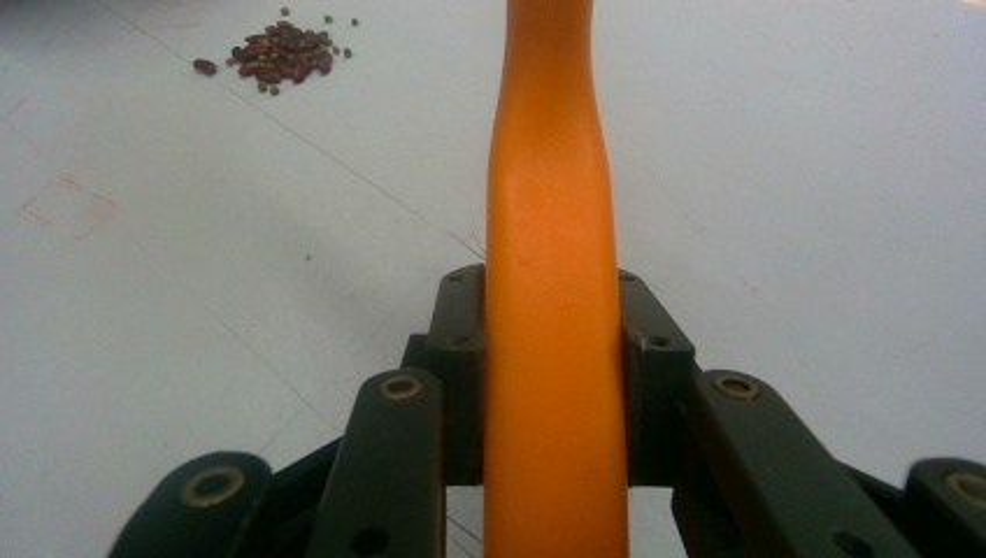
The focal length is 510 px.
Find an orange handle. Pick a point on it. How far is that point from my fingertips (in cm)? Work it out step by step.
Where the fingertips would meet: at (532, 308), depth ≈ 11.2 cm
Orange handle: at (547, 233), depth ≈ 9.0 cm
Ahead = object depth − fingertip depth = 9.0 − 11.2 = -2.2 cm
Right of the fingertips ≈ 0.1 cm
Down from the fingertips ≈ -1.4 cm
Distance = √(ahead² + right² + down²) = √((-2.2)² + 0.1² + (-1.4)²) = 2.6 cm
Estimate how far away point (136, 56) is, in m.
0.30
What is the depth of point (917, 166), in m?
0.24
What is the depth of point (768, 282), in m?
0.21
